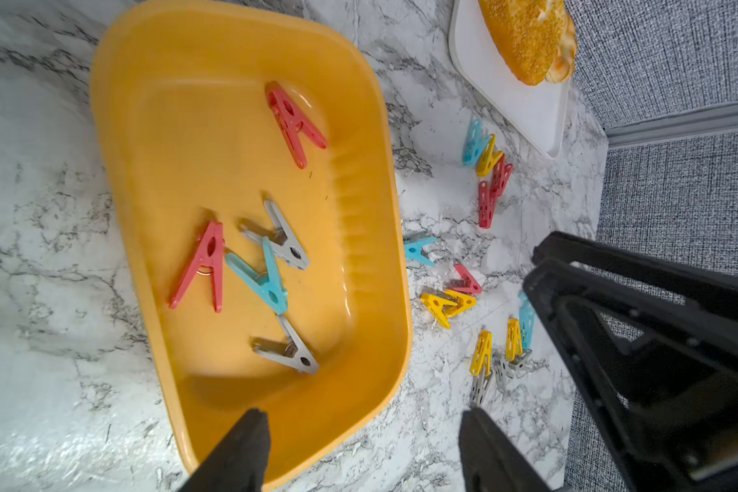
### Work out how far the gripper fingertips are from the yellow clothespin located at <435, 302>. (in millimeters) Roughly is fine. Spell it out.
two hundred seventy-four millimetres

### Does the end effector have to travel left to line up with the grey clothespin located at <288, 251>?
yes

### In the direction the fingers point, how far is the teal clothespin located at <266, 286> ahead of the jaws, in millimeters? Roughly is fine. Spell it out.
one hundred twenty-six millimetres

